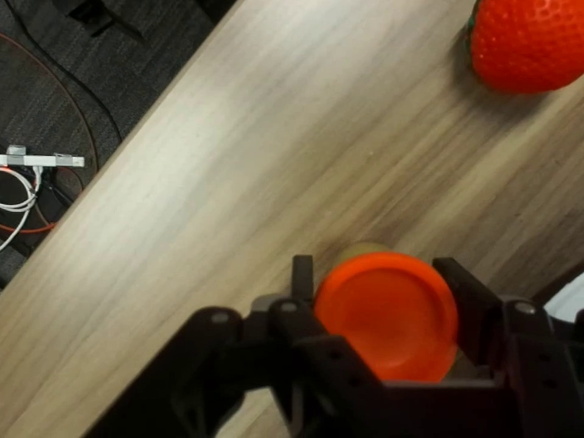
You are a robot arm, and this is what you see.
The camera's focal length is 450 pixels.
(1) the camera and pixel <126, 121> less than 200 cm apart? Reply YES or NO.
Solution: YES.
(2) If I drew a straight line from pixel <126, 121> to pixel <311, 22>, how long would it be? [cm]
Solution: 119.3 cm.
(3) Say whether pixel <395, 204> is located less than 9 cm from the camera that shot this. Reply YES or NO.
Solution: NO.
